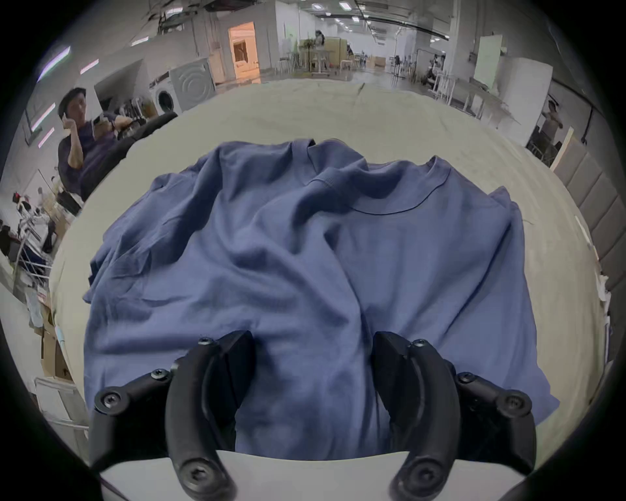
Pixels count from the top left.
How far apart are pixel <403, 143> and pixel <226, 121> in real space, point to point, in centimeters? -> 43.7
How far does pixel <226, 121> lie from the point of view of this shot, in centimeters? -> 37.7
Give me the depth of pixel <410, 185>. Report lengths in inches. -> 7.8
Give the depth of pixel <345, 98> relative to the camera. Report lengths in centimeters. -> 47.8
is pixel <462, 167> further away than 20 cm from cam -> Yes
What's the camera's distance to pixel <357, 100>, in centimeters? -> 47.0
